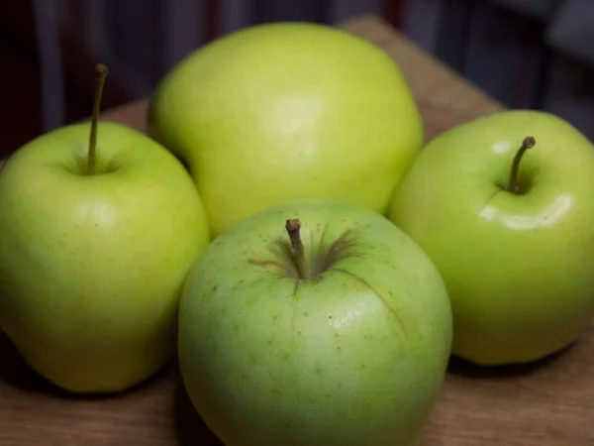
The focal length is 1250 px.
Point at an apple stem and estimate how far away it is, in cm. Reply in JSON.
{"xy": [95, 117], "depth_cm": 33.9}
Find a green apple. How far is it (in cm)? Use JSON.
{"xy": [287, 120], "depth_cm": 35.7}
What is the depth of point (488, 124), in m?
0.367
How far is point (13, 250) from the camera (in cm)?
33.3
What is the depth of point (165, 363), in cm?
36.2
